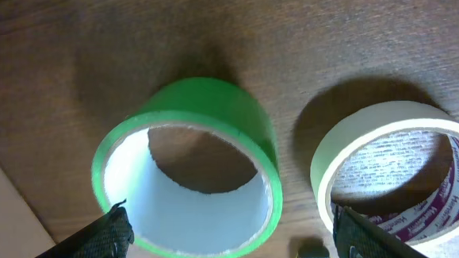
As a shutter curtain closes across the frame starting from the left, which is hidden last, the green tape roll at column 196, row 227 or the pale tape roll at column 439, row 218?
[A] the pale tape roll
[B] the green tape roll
A
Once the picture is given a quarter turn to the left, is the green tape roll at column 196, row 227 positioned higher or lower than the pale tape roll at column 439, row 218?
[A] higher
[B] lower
B
